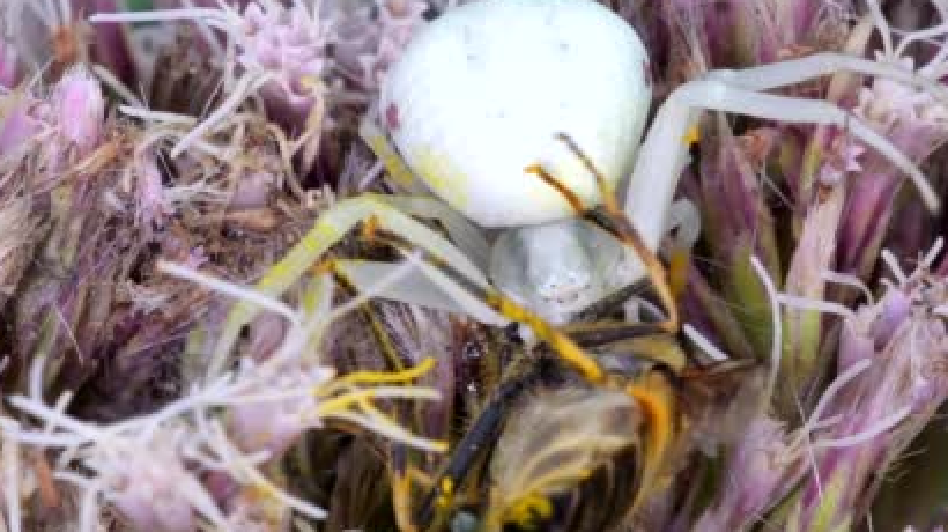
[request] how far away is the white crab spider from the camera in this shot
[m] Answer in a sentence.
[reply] From the lens, the white crab spider is about 0.085 m away.
